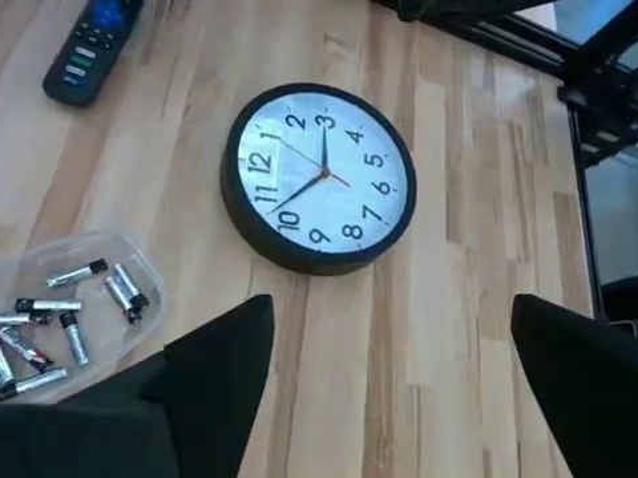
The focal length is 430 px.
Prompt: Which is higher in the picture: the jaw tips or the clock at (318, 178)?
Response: the clock at (318, 178)

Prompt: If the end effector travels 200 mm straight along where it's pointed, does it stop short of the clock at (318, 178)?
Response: yes

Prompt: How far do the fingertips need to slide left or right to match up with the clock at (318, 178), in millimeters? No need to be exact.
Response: left 53 mm

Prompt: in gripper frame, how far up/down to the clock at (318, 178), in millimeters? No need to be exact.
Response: down 34 mm

